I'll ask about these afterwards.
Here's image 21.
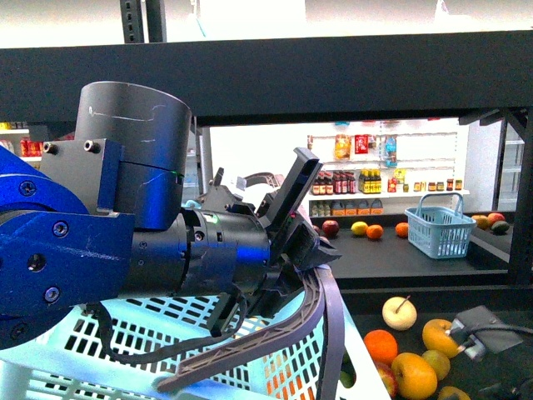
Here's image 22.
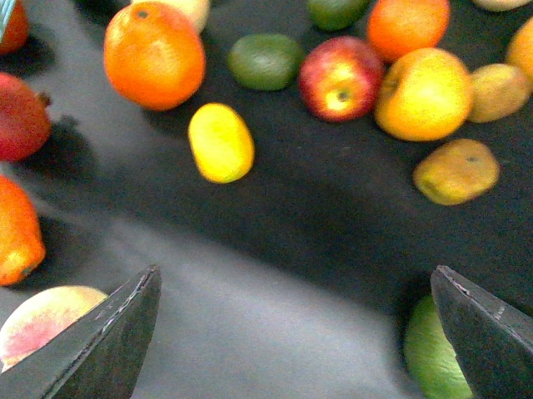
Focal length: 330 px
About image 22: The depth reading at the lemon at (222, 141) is 301 mm.
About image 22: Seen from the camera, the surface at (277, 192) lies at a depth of 334 mm.
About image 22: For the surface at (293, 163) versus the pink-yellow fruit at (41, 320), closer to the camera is the pink-yellow fruit at (41, 320).
